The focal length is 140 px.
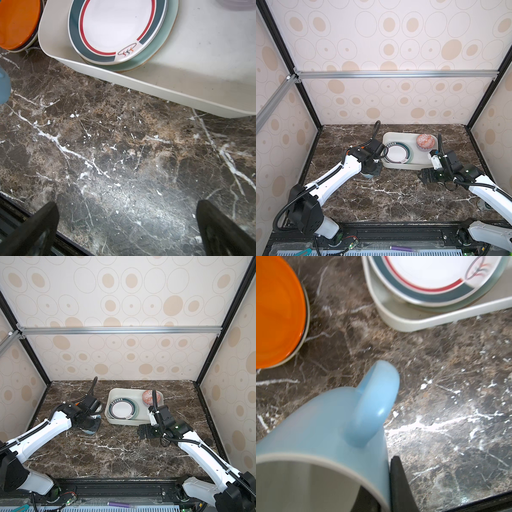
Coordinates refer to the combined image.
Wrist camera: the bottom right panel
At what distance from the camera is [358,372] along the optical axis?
232 millimetres

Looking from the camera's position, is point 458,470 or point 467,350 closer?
point 467,350

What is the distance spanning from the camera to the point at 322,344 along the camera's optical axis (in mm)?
227

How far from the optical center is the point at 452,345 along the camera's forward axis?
8.99 inches

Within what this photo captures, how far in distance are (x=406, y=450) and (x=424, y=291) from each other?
229mm

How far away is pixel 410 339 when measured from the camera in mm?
227

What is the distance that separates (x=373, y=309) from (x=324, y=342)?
0.091 m

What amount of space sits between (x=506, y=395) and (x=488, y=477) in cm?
13.9

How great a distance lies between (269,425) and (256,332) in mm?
140

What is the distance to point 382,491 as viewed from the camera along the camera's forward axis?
6.1 centimetres

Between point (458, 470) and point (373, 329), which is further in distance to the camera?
point (458, 470)

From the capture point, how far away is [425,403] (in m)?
0.239

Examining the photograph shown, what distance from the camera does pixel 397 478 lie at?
0.241ft

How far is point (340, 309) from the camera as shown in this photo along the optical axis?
0.724ft

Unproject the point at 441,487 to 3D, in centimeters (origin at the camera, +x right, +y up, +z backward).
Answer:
(10.3, -17.2, -25.7)

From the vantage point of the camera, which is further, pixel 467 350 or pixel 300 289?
pixel 467 350

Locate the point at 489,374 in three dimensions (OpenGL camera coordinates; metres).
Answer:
(0.172, 0.015, -0.234)
